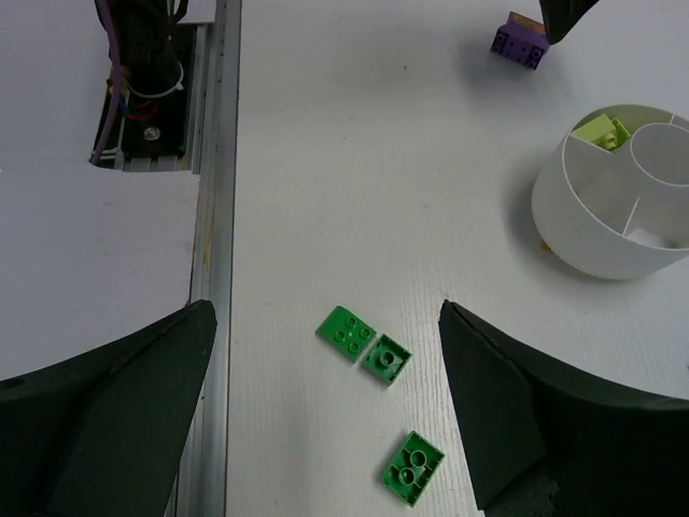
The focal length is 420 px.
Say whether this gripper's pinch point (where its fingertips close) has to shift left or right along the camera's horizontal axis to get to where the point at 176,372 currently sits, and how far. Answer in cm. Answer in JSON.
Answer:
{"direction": "left", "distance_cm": 4.1}

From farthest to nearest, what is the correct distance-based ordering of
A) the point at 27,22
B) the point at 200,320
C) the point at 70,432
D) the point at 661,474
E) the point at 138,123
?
the point at 27,22
the point at 138,123
the point at 200,320
the point at 70,432
the point at 661,474

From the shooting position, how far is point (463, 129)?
1.606 feet

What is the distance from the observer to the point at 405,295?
0.41 metres

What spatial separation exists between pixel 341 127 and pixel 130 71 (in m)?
0.24

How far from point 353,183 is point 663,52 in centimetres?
44.7

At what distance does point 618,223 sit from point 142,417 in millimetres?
389

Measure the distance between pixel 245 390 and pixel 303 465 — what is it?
3.22 inches

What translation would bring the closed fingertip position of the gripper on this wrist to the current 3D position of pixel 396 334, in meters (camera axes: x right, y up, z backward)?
(0.055, -0.049, -0.248)

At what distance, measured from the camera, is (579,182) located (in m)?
0.40

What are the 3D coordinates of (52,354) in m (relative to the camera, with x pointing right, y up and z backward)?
(-0.272, -0.083, -0.387)

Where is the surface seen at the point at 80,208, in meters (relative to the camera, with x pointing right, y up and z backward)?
(-0.284, 0.061, -0.448)

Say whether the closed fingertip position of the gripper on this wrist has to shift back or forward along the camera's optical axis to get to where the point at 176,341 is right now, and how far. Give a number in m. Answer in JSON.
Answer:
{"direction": "back", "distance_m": 0.033}

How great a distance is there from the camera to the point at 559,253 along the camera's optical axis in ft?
1.31

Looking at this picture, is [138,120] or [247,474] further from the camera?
[138,120]

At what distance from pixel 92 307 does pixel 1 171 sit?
0.21 meters

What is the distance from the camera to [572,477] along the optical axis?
0.216 ft

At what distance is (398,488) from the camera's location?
0.34 metres

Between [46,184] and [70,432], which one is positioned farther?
[46,184]

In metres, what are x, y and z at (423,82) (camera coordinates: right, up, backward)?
(0.097, 0.225, -0.518)

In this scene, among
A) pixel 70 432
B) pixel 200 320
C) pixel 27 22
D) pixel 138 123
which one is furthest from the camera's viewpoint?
pixel 27 22

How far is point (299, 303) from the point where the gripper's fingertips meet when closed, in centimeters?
26.4

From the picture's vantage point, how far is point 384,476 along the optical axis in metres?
0.34

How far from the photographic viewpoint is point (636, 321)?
40.2 cm

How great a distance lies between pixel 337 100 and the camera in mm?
507

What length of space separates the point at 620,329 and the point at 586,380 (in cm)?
38.5
